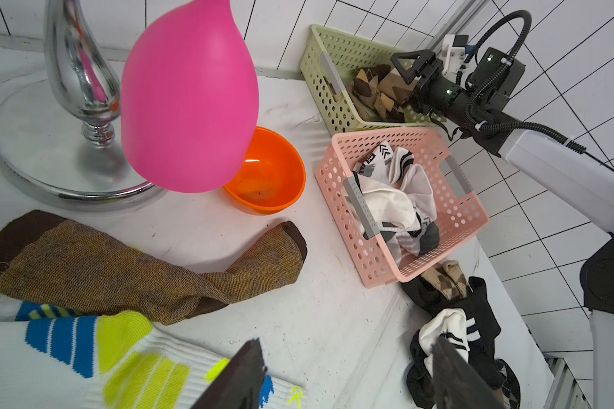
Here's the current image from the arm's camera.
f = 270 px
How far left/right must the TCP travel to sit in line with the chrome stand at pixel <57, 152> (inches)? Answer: 10.2 inches left
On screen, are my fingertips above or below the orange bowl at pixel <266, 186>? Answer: below
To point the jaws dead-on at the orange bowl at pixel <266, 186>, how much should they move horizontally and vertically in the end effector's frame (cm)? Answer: 9.6 centimeters left, then 6.6 centimeters down
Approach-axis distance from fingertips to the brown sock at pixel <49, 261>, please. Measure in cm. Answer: ~9.9 centimeters
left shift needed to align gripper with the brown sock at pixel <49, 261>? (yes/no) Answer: yes
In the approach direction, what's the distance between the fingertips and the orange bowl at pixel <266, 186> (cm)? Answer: ~27.0 centimeters
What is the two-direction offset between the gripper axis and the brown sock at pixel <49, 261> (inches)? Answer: 8.6 inches left, then 1.8 inches down
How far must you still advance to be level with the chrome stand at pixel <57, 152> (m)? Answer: ~0.179 meters
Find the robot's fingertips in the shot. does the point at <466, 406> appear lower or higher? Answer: lower
